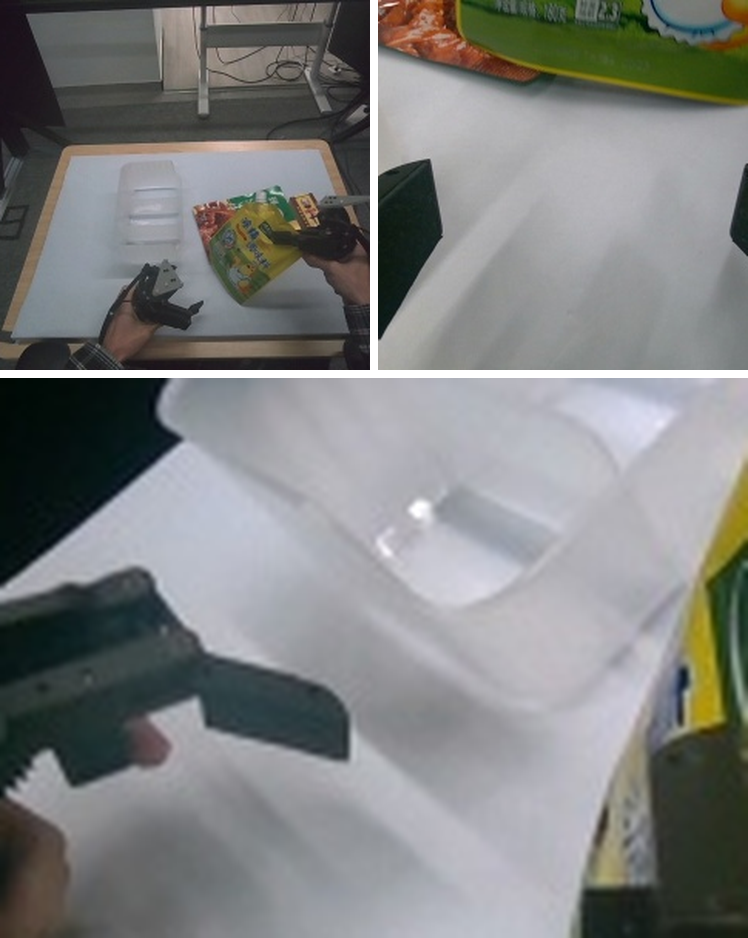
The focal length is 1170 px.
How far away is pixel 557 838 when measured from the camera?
30.1 cm

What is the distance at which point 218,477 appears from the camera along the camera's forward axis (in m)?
0.546

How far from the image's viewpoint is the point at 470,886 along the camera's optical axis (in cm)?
30.8

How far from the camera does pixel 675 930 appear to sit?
2.96 inches

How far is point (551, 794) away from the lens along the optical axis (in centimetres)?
31.1

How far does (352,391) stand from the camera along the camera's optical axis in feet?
1.343

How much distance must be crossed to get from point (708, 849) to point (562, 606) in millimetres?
225

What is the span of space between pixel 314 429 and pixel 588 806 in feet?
0.562

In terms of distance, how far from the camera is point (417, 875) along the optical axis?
32.2 cm

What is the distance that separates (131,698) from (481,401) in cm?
13.0

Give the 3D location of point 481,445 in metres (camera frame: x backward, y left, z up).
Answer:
(-0.381, -0.035, 0.067)

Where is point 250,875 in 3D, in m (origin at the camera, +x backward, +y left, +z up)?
(-0.359, 0.035, -0.065)

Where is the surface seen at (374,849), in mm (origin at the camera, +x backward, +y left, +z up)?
(-338, -1, -54)

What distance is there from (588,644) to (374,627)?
10.3 cm

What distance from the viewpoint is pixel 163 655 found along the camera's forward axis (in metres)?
0.314

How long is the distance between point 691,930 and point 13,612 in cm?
26.3

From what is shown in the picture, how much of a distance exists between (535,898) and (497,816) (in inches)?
1.26

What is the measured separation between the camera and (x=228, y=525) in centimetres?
50.9
